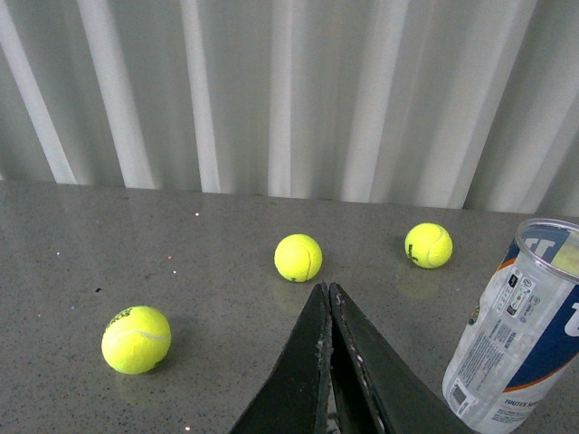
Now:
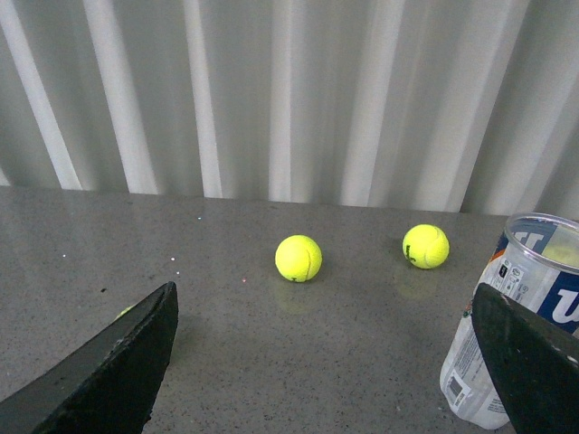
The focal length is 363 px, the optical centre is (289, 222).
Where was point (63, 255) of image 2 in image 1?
[57, 253]
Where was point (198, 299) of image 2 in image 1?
[195, 300]
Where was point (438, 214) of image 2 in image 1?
[441, 211]
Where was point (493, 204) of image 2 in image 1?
[497, 201]
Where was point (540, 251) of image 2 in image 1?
[551, 259]
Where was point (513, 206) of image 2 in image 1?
[517, 202]
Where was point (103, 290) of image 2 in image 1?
[98, 290]
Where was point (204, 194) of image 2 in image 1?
[201, 189]
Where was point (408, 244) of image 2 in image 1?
[410, 243]
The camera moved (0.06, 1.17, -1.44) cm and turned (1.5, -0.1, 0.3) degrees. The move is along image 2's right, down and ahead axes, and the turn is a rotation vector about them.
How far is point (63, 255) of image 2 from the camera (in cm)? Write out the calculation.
Same point in image 1: (57, 253)
Lens distortion: small
Without the rotation = (57, 253) rotated by (-1.5, 0.1, -0.3) degrees = (57, 264)
Shift in y = 264 - 255 = 9 px, too small to triangulate
Depth ≈ 56.4 cm
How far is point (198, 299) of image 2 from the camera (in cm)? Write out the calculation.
Same point in image 1: (195, 300)
Lens distortion: small
Without the rotation = (195, 300) rotated by (-1.5, 0.1, -0.3) degrees = (196, 310)
Shift in y = 310 - 299 = 11 px
Pixels from centre = 310 - 222 = 88 px
Depth = (focal length × move down - pixels from centre × move ahead) / shift = (363 × 1.17 - 88 × (-1.44)) / 11 = (424.71 - (-126.72)) / 11 = 551.43 / 11 = 50.1 cm
